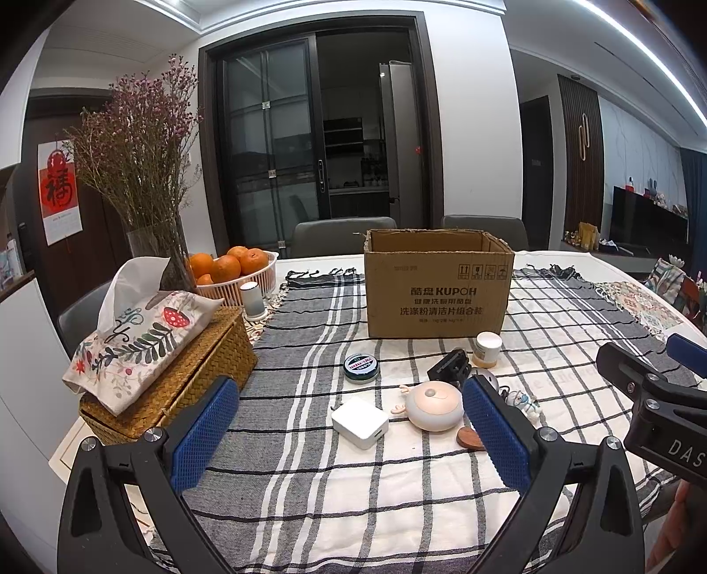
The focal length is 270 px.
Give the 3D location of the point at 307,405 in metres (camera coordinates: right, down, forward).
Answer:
(-0.055, 0.135, 0.327)

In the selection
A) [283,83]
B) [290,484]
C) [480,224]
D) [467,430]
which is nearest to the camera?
[290,484]

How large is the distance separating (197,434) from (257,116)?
1.95 meters

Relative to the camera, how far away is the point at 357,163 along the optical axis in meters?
3.32

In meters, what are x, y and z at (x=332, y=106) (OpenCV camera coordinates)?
(-0.243, -2.578, 2.936)

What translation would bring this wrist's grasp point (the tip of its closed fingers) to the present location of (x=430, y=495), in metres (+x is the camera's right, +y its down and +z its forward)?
(0.076, 0.151, 0.071)

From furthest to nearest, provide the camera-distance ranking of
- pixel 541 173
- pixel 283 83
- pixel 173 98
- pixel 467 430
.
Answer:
pixel 541 173 > pixel 283 83 > pixel 173 98 > pixel 467 430

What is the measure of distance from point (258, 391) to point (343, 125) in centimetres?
365.5

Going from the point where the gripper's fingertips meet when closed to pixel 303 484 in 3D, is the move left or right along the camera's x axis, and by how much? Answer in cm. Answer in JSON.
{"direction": "left", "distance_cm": 4.7}

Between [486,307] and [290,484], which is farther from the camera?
[486,307]

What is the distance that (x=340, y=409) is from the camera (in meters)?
0.29

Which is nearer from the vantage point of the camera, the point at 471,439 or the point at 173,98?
the point at 471,439

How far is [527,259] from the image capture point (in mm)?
766

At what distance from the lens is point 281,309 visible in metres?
0.56

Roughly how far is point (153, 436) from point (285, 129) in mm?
1865

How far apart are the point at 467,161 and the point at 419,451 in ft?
5.54

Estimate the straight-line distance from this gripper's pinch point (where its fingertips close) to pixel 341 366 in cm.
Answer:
27.0

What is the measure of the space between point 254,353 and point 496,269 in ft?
1.29

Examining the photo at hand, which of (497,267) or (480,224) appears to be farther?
(480,224)

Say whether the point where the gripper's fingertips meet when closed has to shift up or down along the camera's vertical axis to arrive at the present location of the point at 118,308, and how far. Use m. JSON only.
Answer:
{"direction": "up", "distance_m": 0.025}

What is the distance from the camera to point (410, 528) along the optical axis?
0.565ft

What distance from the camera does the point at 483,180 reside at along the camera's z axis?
146.4 cm

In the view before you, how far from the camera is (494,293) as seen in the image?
0.38 meters

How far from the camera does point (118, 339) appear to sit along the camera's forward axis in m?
0.21

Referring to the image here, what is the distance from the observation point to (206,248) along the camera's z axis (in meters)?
1.75

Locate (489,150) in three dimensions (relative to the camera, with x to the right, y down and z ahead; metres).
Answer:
(0.882, -0.952, 1.370)

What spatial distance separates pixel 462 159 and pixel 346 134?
229.2 cm
